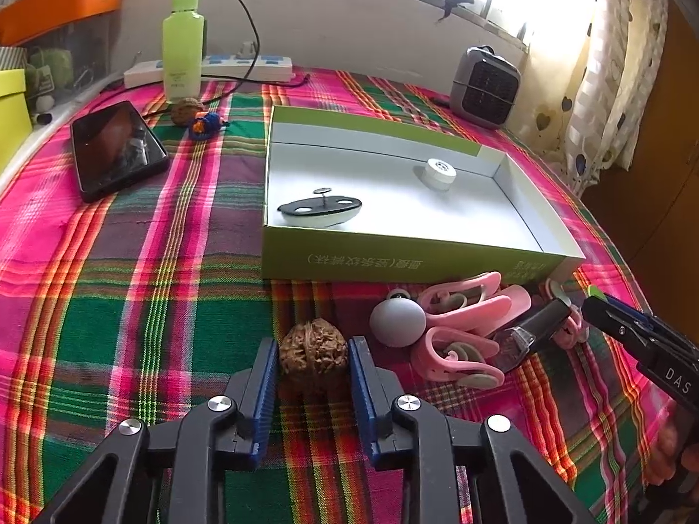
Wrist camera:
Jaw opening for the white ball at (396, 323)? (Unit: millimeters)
It measures about 24 millimeters.
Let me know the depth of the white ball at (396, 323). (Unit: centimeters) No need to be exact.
Approximately 13 centimeters.
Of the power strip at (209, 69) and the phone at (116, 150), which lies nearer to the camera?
The phone is closer to the camera.
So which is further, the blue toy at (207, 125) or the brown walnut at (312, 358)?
The blue toy is the farther one.
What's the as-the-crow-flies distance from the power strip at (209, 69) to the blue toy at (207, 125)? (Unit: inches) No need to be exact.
Close to 8 inches.
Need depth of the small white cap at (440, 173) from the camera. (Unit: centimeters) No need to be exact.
About 22 centimeters.
